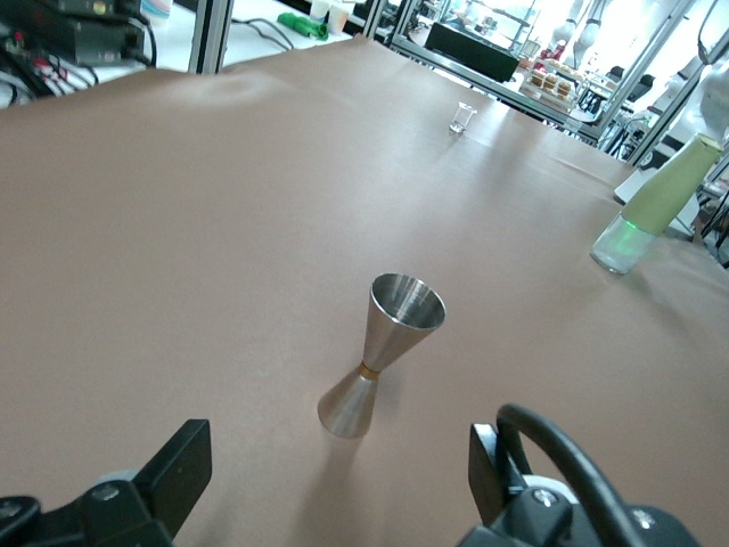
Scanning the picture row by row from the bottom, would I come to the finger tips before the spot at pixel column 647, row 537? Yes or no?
No
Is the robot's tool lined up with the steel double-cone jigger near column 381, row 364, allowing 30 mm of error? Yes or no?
Yes
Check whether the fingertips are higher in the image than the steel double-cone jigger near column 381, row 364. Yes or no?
No
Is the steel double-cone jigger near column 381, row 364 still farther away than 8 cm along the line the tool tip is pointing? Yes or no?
Yes
